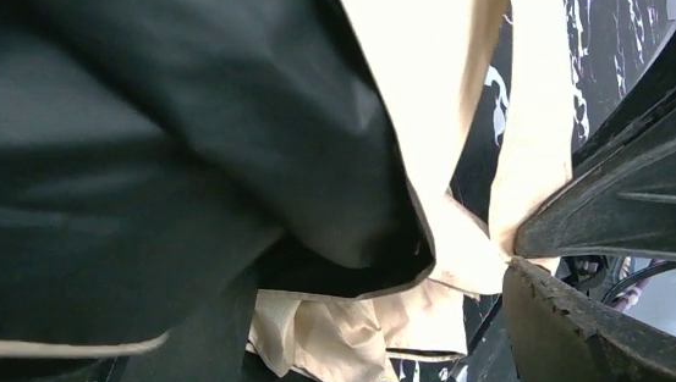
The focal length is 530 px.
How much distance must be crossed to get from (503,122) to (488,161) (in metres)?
0.025

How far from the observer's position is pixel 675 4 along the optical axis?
1.759 ft

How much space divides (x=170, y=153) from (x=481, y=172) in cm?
19.9

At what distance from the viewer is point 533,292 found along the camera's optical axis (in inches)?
4.58

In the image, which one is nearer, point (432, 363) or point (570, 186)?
point (570, 186)

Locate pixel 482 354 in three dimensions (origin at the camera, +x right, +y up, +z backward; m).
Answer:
(0.074, -0.084, -0.263)

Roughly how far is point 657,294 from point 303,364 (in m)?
0.501

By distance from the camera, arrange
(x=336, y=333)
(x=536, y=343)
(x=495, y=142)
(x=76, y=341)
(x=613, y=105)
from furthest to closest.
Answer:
(x=613, y=105) > (x=495, y=142) > (x=336, y=333) > (x=536, y=343) > (x=76, y=341)

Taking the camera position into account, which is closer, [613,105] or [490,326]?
[490,326]

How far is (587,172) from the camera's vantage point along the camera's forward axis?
0.164 meters

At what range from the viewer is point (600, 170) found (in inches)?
6.34

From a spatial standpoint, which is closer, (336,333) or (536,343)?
(536,343)

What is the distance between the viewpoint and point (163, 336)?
8.9cm

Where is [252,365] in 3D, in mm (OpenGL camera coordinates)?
(-25, -51, -155)

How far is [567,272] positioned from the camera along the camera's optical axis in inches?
13.28

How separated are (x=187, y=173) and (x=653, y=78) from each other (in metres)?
0.155

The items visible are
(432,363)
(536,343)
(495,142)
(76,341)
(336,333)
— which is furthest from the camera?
(495,142)

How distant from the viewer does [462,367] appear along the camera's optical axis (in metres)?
0.249

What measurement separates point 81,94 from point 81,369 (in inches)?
1.43

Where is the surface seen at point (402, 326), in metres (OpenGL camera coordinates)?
(0.021, -0.044, -0.169)

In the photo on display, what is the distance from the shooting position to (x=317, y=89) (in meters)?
0.082

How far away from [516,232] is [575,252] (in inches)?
0.91

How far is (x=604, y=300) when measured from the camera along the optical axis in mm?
340
